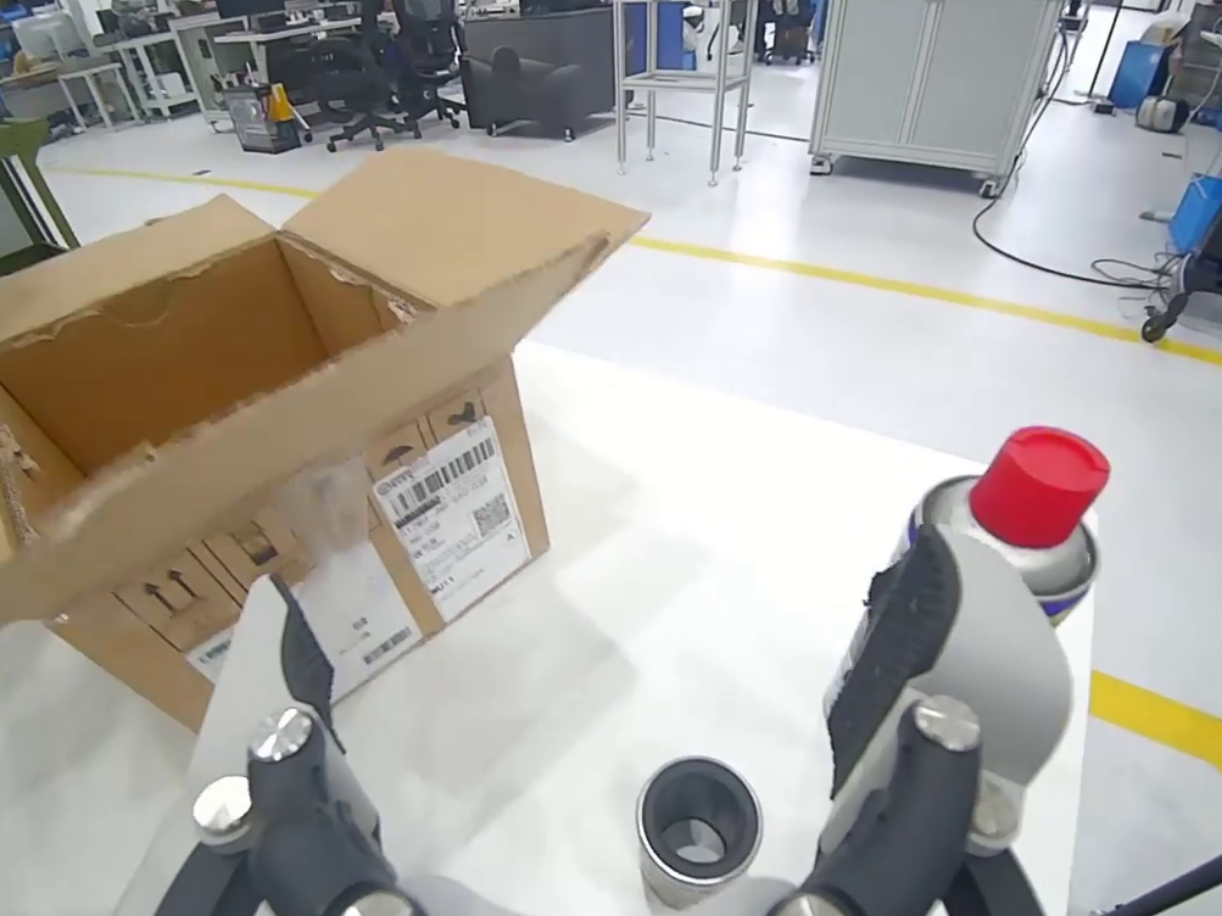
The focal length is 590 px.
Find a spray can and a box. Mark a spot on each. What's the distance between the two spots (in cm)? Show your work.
Spray can: at (1026, 507), depth ≈ 18.4 cm
Box: at (197, 403), depth ≈ 48.1 cm
Offset in the image plane ≈ 49.5 cm
Depth offset = 48.1 − 18.4 = 29.7 cm
Straight-line distance = √(offset in the image plane² + depth offset²) = √(49.5² + 29.7²) = 57.7 cm
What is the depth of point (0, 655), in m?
0.401
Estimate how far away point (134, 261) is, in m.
0.441
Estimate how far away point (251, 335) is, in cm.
48.6
